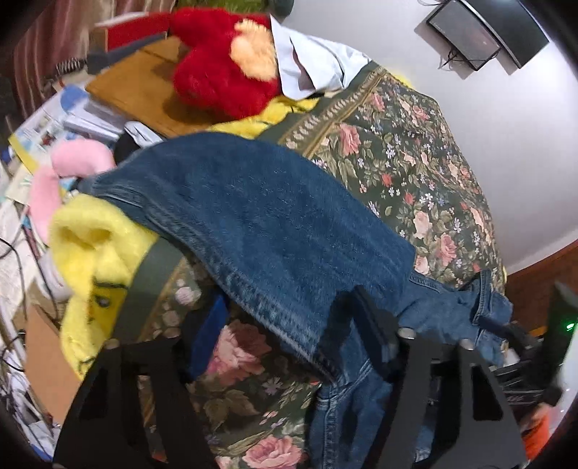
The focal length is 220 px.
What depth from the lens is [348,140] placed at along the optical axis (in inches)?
10.51

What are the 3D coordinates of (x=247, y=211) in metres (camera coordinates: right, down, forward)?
(-0.027, -0.014, 0.143)

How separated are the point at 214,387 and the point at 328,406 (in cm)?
12.0

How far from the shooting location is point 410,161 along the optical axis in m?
0.345

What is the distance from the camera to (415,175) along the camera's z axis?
0.346m

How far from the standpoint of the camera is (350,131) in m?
0.272

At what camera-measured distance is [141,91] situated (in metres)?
0.259

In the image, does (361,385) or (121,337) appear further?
(361,385)

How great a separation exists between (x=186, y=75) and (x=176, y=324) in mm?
294

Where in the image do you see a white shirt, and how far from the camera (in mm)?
[314,65], 366 mm

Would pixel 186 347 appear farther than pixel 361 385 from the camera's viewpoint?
No

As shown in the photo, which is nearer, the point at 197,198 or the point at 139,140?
the point at 197,198

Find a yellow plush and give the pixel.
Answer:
[90,260]

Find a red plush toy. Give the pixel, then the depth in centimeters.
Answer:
(224, 75), 25.0 centimeters

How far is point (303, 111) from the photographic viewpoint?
1.110ft

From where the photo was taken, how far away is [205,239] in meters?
0.117

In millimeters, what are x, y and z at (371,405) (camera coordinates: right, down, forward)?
(87, 183, 169)

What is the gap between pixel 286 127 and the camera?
22.6 cm

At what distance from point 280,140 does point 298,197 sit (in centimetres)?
8.4

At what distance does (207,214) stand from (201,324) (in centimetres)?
7.0
